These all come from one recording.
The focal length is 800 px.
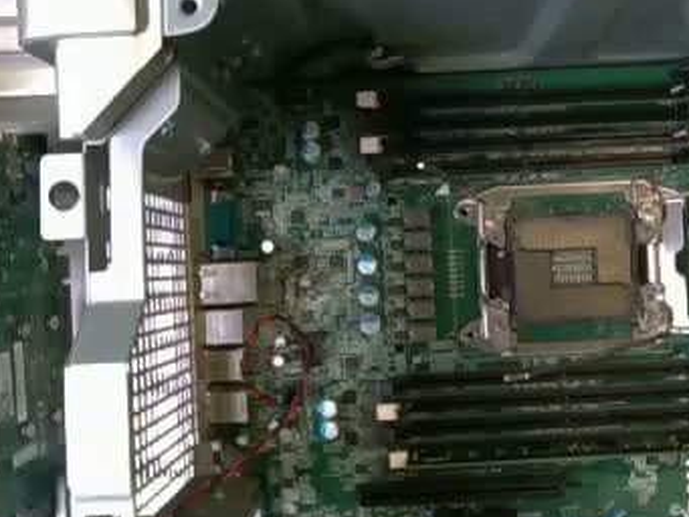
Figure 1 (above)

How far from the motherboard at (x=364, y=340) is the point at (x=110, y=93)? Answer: Estimated: 180 millimetres.
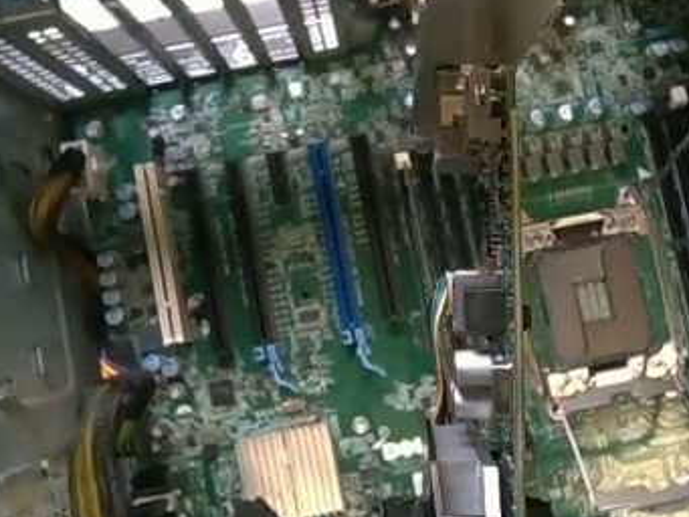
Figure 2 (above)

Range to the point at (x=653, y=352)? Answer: Maybe 374 millimetres.
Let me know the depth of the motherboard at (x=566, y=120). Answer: Maybe 378 millimetres.
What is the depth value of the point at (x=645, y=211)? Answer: Depth: 376 millimetres.
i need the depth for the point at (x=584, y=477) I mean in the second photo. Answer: The camera is 371 millimetres from the point at (x=584, y=477).
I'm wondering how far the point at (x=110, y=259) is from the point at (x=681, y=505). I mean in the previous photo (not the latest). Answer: 271 millimetres
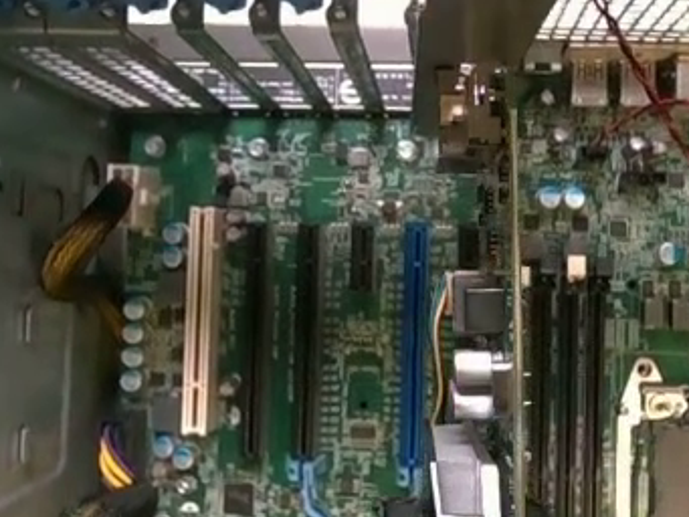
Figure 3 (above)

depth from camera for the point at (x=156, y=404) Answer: Maybe 317 millimetres.
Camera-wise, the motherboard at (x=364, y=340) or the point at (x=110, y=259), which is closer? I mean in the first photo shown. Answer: It looks like the point at (x=110, y=259) is nearer.
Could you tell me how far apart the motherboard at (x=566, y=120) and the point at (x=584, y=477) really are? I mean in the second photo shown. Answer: Somewhere around 171 millimetres.
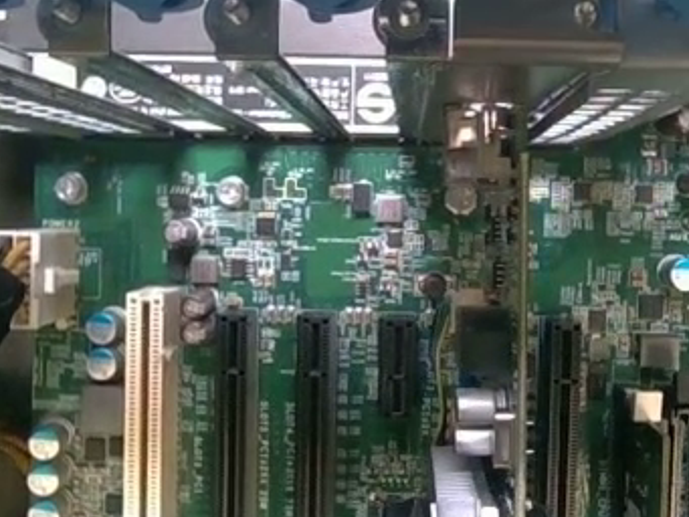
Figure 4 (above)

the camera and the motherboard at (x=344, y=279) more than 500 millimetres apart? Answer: nope
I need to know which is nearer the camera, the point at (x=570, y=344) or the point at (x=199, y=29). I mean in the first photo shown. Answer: It's the point at (x=199, y=29).
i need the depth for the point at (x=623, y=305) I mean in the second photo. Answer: Estimated at 375 millimetres.
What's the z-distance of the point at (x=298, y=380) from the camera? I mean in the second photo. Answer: 385 millimetres or so.
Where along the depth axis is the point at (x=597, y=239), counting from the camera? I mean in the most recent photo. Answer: It's roughly 200 millimetres from the lens.
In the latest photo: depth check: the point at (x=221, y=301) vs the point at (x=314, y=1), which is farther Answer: Probably the point at (x=221, y=301).
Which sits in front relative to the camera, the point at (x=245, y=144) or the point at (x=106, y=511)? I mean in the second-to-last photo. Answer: The point at (x=106, y=511), I think.
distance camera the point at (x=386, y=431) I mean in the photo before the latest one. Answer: 311 millimetres from the camera.
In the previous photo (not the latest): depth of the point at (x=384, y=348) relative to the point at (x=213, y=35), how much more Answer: By about 93 millimetres.
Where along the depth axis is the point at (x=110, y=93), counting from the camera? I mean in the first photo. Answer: Depth: 219 millimetres.
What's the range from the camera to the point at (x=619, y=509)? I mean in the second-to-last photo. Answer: Looks like 298 millimetres.
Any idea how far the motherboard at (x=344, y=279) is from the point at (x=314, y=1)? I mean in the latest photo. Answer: I'd say 125 millimetres.
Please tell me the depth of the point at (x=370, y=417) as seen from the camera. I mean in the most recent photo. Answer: About 208 millimetres.
